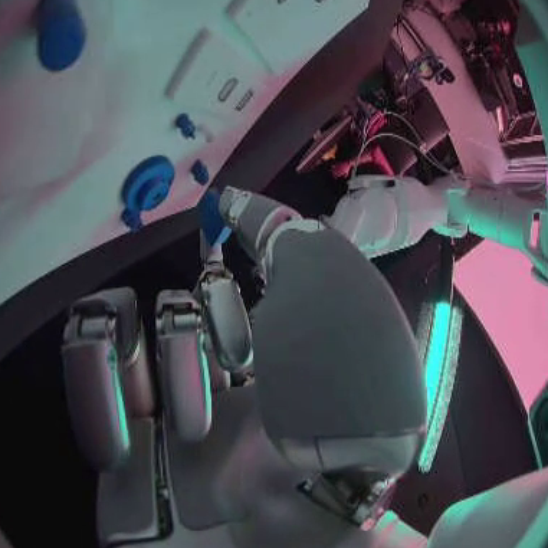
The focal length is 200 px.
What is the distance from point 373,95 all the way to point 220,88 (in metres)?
0.592

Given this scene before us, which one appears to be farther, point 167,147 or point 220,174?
point 220,174

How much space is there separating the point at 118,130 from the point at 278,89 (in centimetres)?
20.6

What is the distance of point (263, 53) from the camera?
0.452ft

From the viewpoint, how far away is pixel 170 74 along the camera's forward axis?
0.319ft

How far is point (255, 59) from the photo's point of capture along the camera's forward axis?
0.138m

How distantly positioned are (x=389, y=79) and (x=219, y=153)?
0.536 meters

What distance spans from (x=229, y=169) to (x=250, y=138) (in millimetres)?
65

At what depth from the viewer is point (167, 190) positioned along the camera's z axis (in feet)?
0.618

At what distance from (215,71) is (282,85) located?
0.441ft

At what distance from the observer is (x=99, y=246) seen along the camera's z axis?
0.183 meters

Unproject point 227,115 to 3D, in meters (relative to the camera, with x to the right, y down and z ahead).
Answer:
(-0.049, -0.141, 0.184)

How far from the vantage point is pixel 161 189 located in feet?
0.586

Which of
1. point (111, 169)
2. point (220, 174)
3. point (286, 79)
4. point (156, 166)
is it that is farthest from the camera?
point (220, 174)

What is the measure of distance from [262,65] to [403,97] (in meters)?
0.525

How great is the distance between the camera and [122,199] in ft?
0.524

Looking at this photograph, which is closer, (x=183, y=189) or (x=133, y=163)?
(x=133, y=163)

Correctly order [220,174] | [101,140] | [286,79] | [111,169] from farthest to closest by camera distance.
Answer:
[220,174] → [286,79] → [111,169] → [101,140]

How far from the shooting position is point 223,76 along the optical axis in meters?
0.131

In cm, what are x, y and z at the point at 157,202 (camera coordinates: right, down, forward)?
(-13.0, -6.5, 18.7)

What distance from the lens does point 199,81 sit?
11.6 cm

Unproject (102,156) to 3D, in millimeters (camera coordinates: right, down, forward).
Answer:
(-129, -72, 100)

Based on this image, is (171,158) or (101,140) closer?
(101,140)
